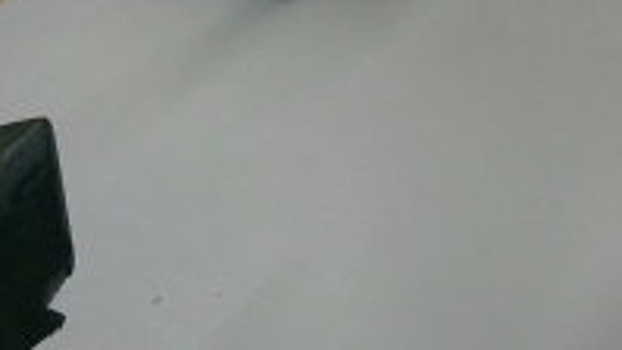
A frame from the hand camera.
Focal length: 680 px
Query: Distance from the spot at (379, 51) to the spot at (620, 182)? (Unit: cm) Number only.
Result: 11.0
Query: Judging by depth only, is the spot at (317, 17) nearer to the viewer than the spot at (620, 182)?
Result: no
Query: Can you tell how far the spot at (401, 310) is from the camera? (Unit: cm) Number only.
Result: 16.5
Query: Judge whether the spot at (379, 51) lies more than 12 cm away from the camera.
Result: yes
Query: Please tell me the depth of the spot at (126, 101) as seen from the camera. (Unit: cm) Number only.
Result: 27.8
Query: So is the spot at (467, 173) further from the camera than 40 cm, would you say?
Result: no
